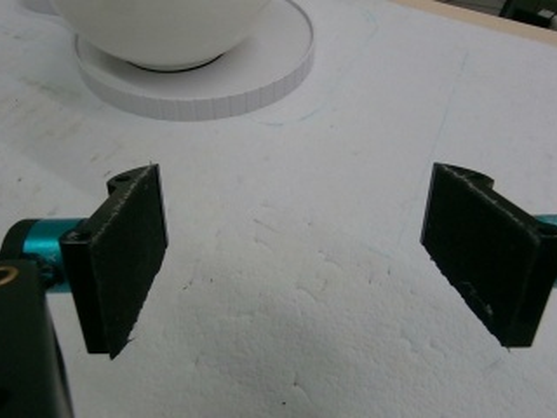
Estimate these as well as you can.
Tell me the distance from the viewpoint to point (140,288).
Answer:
9.2 centimeters
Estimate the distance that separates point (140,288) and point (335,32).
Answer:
27.0 centimeters
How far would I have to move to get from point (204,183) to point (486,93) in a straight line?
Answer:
19.9 centimeters
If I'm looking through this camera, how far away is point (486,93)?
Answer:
25.7 centimeters
